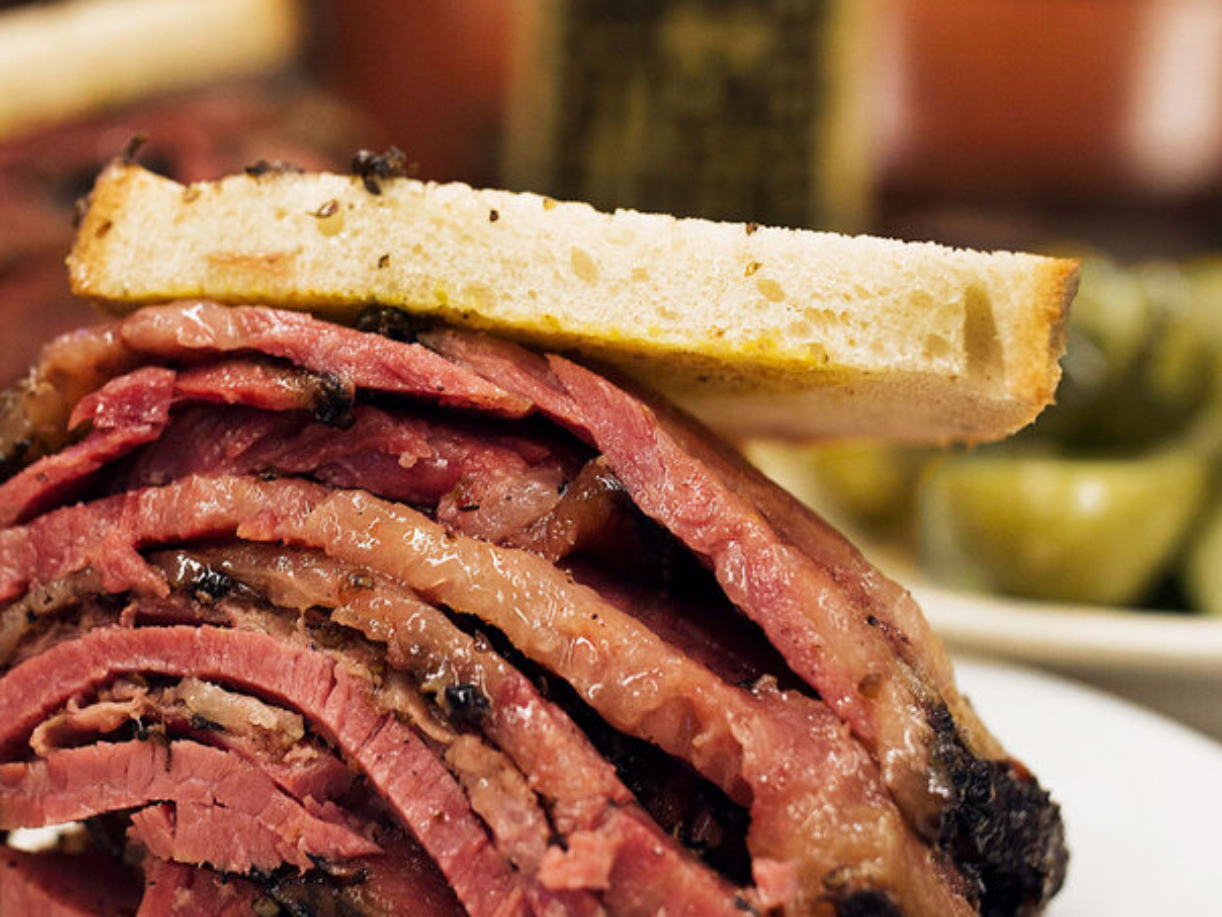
### Can you tell if the pastrami sandwich at pixel (x=474, y=707) is more than 54 cm away from the camera? Format: JSON
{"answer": false}

### Which is at less depth: the spot at pixel (x=1180, y=557) or the crusty bread crust at pixel (x=614, y=292)? Format: JSON
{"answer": "crusty bread crust at pixel (x=614, y=292)"}

### how far away is the spot at pixel (x=442, y=749) from the camera in this shot
I need it in centimeters. Format: JSON
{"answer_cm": 37.1}

### Give me the depth of the spot at pixel (x=476, y=531). I need it in centimeters. Format: JSON
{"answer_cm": 38.0}

### I'd like the distance from the camera to the spot at pixel (x=197, y=656). I need it in centimeters. Format: JSON
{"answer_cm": 38.3}

